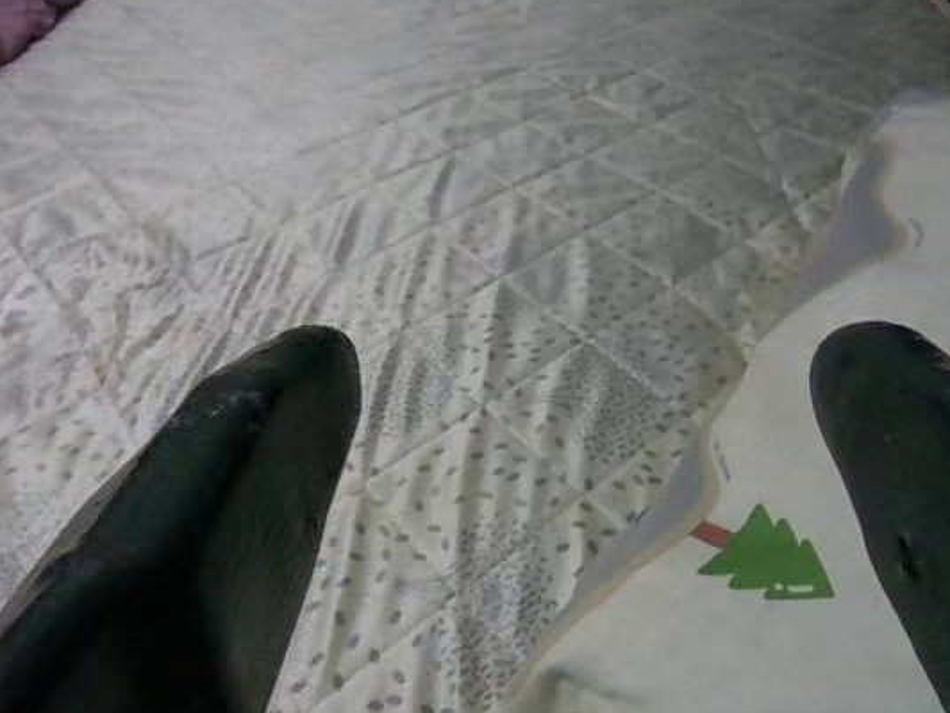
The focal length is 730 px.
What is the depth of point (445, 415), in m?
0.500
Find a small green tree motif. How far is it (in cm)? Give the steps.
Pixel: (766, 554)
Edge pixels: (729, 534), (800, 599)
Apparent span = √((800 - 729)² + (599 - 534)²) = 96 px
Real span ≈ 3.6 cm
Distance = focal length · real span / apparent span = 730 · 3.6 / 96 = 27.4 cm
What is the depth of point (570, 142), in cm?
74.7
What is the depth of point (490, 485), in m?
0.460
